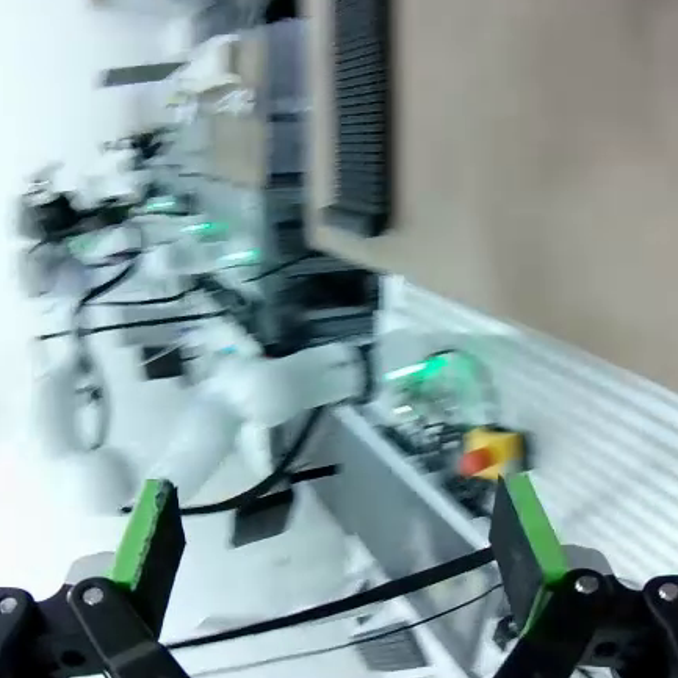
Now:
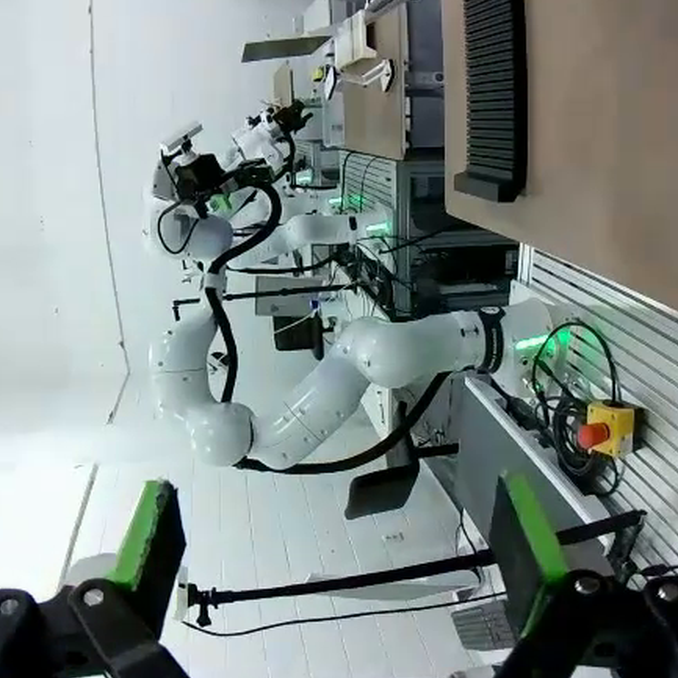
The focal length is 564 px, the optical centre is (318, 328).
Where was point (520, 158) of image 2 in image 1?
[388, 192]
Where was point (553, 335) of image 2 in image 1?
[427, 363]
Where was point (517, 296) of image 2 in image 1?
[387, 325]
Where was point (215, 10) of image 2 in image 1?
[77, 34]
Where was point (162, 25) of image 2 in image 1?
[23, 51]
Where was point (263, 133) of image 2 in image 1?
[125, 162]
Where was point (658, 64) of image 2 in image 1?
[536, 98]
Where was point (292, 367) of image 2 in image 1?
[161, 397]
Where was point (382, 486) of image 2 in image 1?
[261, 513]
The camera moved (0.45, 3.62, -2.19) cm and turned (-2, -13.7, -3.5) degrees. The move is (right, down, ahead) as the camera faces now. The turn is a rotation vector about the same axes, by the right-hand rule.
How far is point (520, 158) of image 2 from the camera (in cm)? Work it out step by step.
Same point in image 1: (388, 192)
Lens distortion: too large to triangulate
Depth ≈ 80.5 cm
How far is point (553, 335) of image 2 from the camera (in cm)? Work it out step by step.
Same point in image 1: (427, 363)
Lens distortion: too large to triangulate
Depth ≈ 100.0 cm
